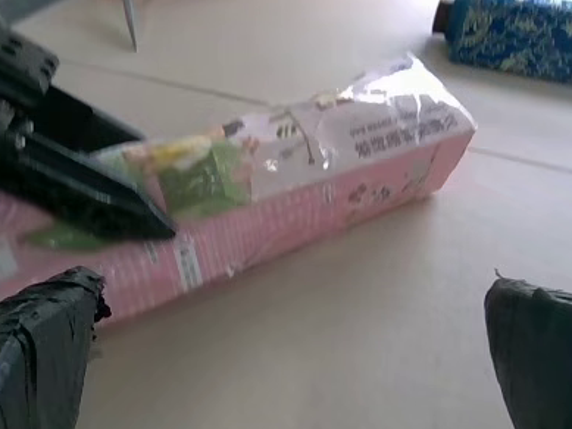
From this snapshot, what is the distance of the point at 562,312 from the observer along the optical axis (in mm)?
83

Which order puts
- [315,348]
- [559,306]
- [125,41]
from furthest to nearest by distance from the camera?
[125,41], [315,348], [559,306]

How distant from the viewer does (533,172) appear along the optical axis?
1.130ft

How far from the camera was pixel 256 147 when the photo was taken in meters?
0.255

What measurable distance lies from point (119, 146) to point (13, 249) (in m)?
0.072

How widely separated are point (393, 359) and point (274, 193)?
0.287ft

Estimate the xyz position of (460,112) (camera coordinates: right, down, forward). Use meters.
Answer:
(0.085, -0.050, 0.297)

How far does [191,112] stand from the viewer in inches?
14.34

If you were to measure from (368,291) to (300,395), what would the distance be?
6.5 cm

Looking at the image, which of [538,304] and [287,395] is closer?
[538,304]

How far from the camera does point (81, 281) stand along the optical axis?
0.316 ft

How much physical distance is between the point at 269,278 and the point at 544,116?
0.227 metres

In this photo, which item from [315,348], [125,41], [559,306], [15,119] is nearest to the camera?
[559,306]

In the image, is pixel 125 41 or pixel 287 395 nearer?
pixel 287 395

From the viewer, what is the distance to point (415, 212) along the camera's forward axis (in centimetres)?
31.4

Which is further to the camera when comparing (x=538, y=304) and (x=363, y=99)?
(x=363, y=99)

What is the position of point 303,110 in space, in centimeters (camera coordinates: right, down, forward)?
(0.7, -4.8, 27.4)

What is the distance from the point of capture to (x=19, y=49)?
195 millimetres

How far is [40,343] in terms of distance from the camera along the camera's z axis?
7.1 cm

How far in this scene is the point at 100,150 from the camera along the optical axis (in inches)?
9.92

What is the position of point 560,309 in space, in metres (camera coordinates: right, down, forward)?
(0.038, 0.013, 0.084)

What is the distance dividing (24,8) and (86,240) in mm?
85

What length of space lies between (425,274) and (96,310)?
211 millimetres
